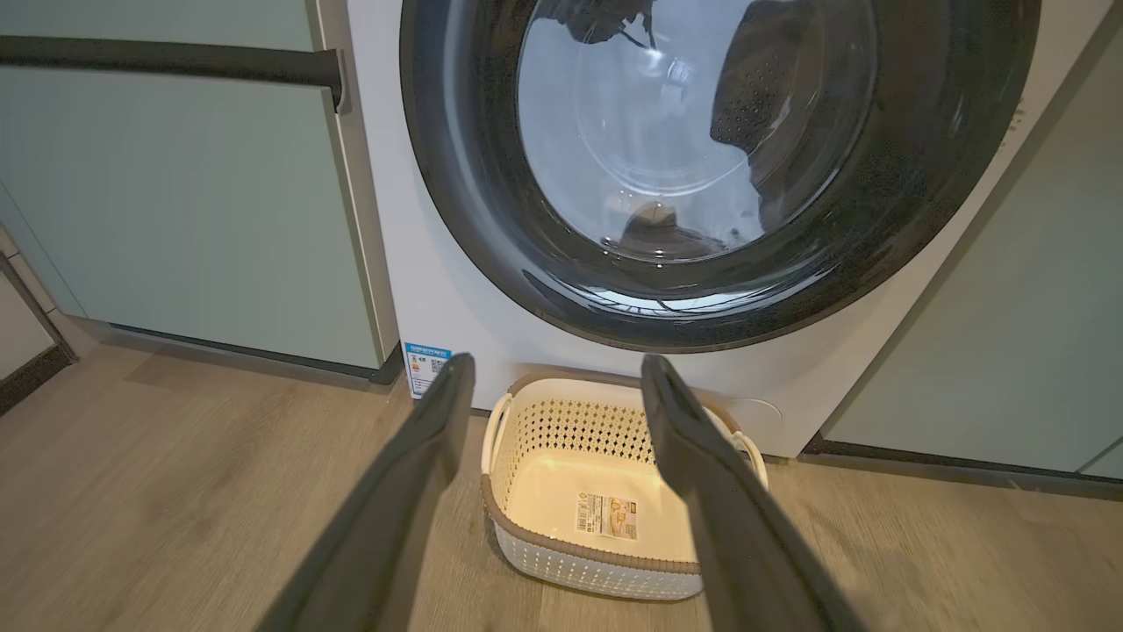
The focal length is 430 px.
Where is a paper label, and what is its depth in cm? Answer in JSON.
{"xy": [606, 512], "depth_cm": 55.3}
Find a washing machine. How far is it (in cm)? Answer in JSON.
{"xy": [688, 176], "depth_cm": 40.3}
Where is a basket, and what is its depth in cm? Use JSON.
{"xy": [567, 462], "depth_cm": 60.6}
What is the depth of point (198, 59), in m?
0.379
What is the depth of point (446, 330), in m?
0.549
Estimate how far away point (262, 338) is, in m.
0.605
